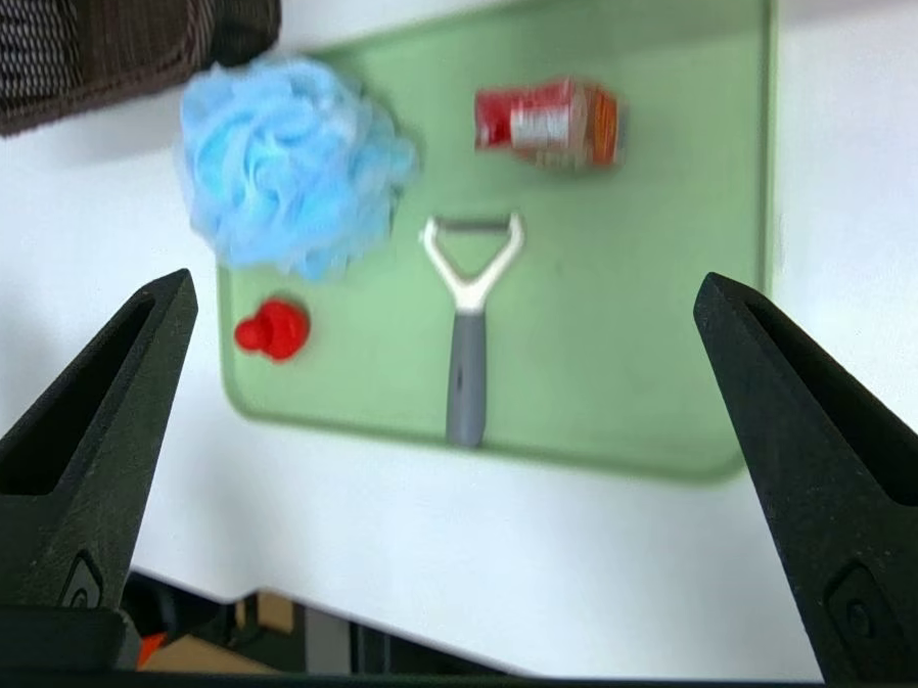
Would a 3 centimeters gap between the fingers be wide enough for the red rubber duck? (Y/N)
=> N
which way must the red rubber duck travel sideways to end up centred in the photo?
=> right
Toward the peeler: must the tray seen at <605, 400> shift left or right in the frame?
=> left
